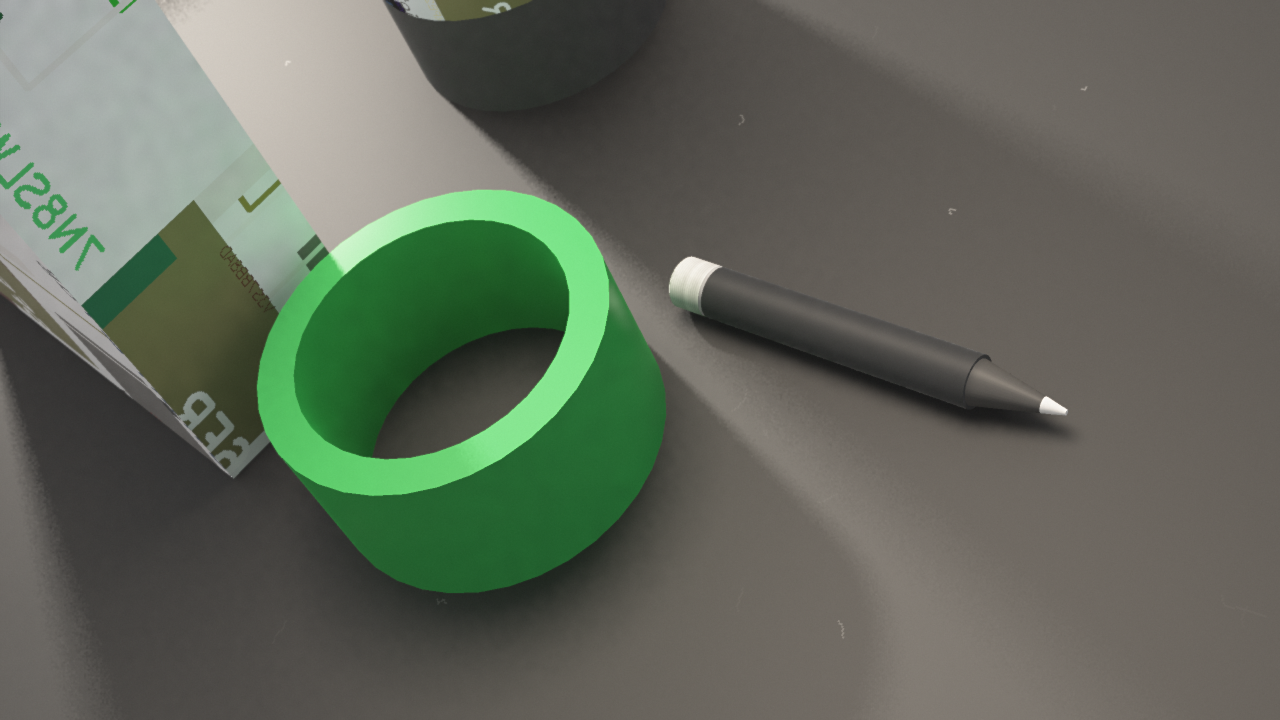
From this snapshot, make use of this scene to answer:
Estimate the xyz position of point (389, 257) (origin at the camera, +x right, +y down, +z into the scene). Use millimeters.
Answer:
(-68, -28, 497)

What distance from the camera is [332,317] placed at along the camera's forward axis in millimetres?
494

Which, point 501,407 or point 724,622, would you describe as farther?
point 501,407

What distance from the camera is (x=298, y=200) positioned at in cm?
59.0

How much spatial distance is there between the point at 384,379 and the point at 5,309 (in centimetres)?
16.2

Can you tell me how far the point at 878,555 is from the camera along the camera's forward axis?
0.445 meters

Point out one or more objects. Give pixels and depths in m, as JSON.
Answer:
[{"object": "marker", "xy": [852, 339], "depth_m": 0.469}]

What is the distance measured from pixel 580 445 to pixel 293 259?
0.110m

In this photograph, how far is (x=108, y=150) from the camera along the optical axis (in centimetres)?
45.1

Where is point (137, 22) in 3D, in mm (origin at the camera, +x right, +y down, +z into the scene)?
(-121, -81, 442)

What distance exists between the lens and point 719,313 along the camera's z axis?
1.622 ft

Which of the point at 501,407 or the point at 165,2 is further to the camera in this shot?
the point at 165,2

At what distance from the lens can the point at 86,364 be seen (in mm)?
575

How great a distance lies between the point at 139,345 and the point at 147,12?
9.0 centimetres

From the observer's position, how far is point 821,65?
0.552 meters

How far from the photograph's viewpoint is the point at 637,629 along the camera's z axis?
45.4 centimetres

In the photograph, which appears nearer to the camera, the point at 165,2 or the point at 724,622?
the point at 724,622

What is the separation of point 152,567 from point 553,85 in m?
0.191
